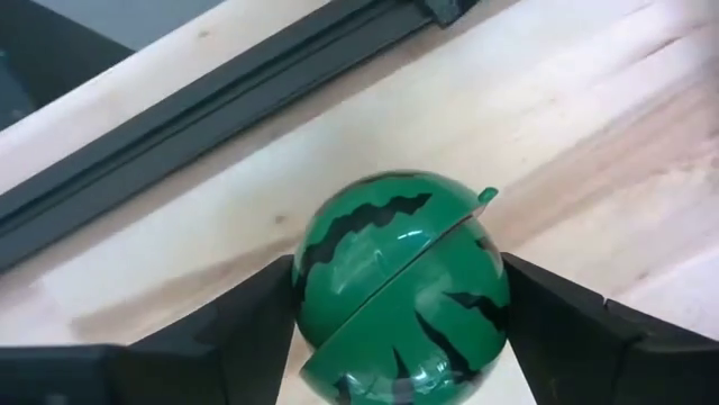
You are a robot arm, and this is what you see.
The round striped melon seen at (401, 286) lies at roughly 8 cm from the camera.
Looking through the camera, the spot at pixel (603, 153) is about 16 cm away.
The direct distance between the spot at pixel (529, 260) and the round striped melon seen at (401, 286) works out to 10 cm.
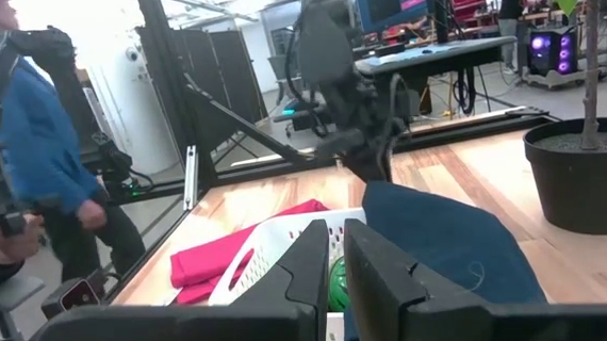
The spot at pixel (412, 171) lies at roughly 64 cm from the camera.
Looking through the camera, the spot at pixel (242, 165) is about 85 cm away.
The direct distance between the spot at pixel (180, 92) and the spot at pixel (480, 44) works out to 95 cm.
